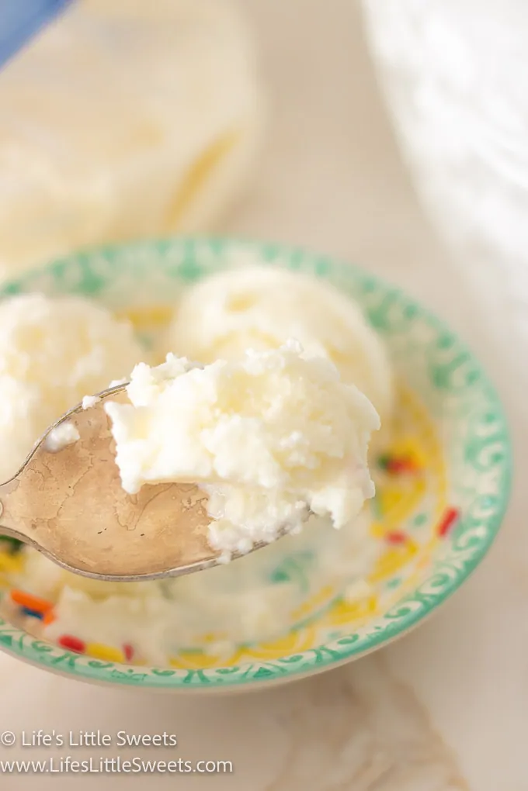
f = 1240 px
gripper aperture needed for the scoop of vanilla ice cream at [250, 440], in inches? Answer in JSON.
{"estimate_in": 1.7}
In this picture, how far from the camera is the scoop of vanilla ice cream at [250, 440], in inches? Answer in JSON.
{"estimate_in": 7.6}
